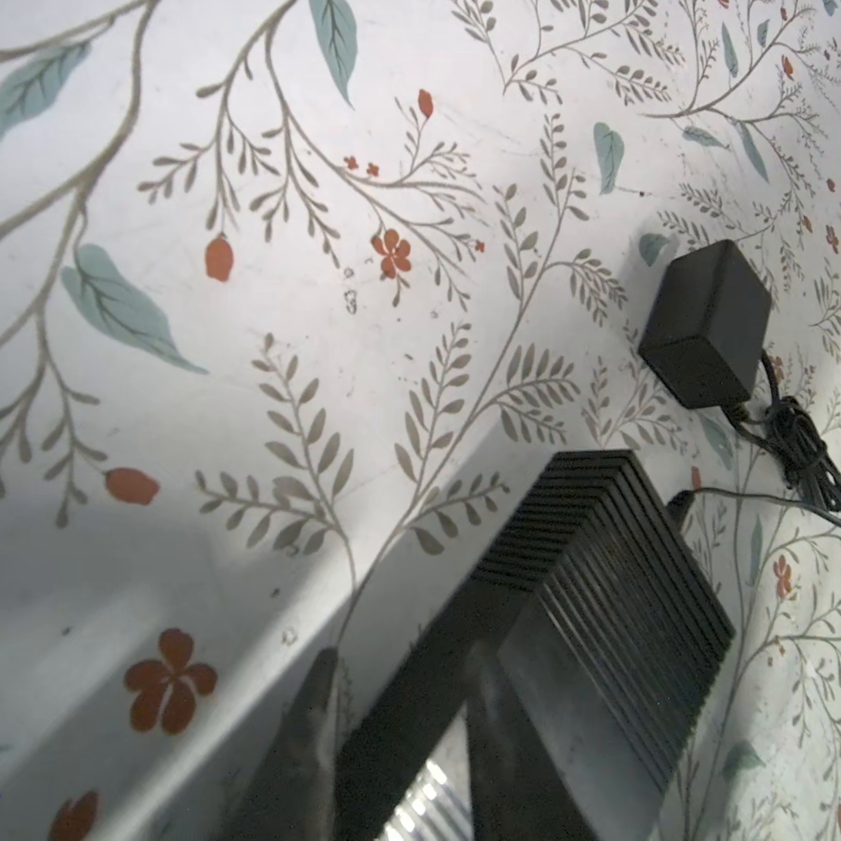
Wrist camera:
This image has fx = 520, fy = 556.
How far does the TCP still need to travel forward to reach the level of the small black adapter near (714, 303)? Measure in meters. No need to be exact.
=> 0.11
Determine the vertical component, in the gripper camera image, of the small black adapter near (714, 303)'s offset from the gripper's pointing line. Measure in meters. No need to be exact.
=> 0.03 up
Tell me the sideways distance I'd have to cover to line up with the small black adapter near (714, 303). Measure in meters. No need to be exact.
=> 0.11 right
